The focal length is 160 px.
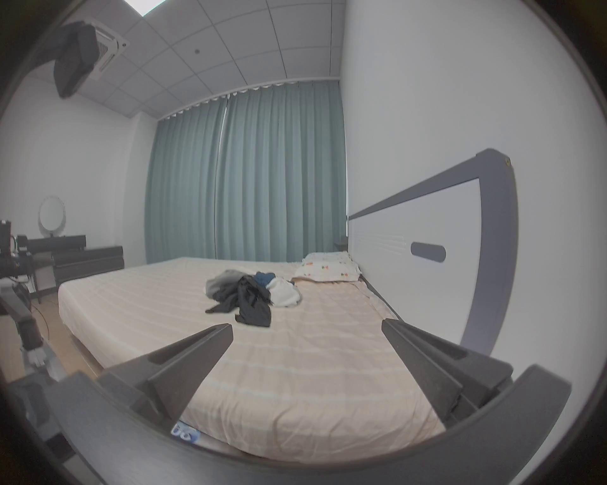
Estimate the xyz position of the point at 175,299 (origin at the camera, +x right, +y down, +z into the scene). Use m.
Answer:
(-0.611, 0.274, 0.644)

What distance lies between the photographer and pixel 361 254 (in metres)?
1.033

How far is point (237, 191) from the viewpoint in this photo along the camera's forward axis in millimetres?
1985

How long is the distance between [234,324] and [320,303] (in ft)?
1.221

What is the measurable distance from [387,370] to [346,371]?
0.099 m

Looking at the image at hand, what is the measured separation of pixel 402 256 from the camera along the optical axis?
19.65 inches

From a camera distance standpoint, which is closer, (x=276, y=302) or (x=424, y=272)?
(x=424, y=272)

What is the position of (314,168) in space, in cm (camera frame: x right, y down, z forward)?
(13.8, -89.9, 187.6)

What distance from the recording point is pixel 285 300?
67.4 centimetres

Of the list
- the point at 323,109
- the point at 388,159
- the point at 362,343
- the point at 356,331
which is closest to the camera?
the point at 362,343

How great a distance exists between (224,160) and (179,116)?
61.69 inches

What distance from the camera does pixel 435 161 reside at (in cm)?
30.4

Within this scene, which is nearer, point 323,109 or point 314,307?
point 314,307

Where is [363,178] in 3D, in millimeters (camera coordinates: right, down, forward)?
(411, -439, 1033)

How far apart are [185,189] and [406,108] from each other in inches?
106.63

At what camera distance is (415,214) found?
1.377 ft

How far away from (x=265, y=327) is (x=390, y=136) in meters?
0.864

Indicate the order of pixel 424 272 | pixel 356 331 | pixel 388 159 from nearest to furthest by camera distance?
pixel 424 272, pixel 356 331, pixel 388 159

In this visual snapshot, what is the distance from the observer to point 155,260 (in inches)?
88.23

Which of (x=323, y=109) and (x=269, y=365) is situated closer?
(x=269, y=365)

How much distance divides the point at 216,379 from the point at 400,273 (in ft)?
2.023

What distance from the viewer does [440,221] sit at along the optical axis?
0.307 m

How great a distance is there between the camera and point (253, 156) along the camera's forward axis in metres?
1.926
